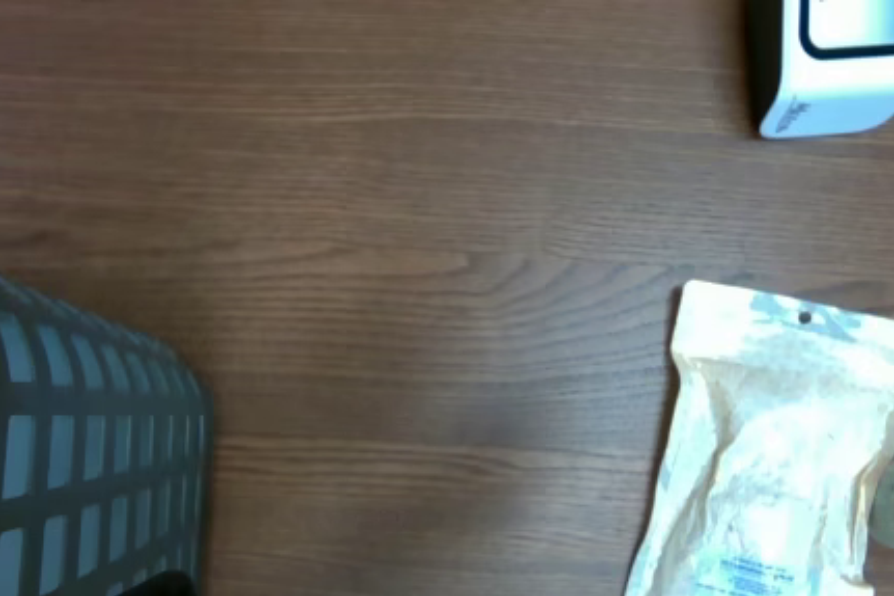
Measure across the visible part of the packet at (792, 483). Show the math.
Real size ≈ 13.0 cm
Endpoints: (664, 460), (870, 498)
Apparent size = √((870 − 664)² + (498 − 460)²) = 209 px
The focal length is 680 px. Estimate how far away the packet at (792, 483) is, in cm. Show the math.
Distance from the camera = focal length × real size ÷ apparent size = 680 × 13.0 ÷ 209 = 42.3 cm
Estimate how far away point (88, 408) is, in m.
0.246
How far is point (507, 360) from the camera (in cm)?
43.1
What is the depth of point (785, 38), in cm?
38.4
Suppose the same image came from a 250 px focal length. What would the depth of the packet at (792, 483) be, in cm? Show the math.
Distance from the camera = focal length × real size ÷ apparent size = 250 × 13.0 ÷ 209 = 15.6 cm
